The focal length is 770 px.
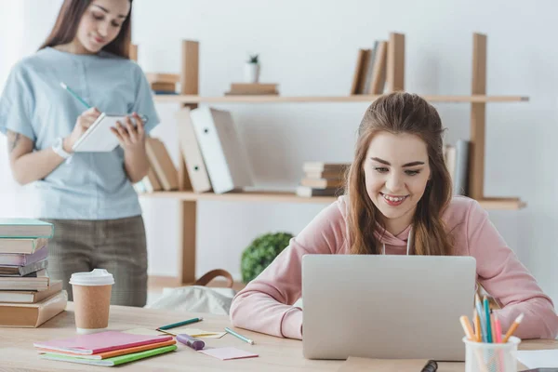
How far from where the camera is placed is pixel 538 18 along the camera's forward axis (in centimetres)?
319

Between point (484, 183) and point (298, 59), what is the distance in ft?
3.30

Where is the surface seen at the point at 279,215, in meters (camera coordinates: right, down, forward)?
(0.00, 0.14, 3.62)

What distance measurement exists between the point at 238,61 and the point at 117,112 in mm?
1307

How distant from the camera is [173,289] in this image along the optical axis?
2.14m

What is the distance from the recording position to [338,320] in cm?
130

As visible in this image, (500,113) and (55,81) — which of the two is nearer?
(55,81)

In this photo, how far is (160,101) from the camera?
11.5ft

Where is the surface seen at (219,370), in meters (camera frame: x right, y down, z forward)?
(-0.10, 0.30, 1.25)

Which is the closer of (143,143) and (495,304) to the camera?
(495,304)

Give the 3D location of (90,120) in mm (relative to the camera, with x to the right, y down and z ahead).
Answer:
(-543, -189, 2217)

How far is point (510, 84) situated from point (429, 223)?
179cm

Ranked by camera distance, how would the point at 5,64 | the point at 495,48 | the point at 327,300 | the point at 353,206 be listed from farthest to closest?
the point at 5,64 > the point at 495,48 > the point at 353,206 > the point at 327,300

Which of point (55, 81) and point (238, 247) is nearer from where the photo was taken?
point (55, 81)

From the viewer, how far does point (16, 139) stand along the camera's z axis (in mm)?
2291

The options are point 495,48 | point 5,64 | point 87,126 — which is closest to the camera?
point 87,126

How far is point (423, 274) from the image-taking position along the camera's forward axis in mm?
1272

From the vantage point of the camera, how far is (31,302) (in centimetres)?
157

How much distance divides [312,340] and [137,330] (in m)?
0.38

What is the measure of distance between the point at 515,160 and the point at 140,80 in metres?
1.65

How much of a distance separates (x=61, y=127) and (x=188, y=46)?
4.26 feet

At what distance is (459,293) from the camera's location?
4.14ft

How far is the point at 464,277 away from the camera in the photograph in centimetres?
126
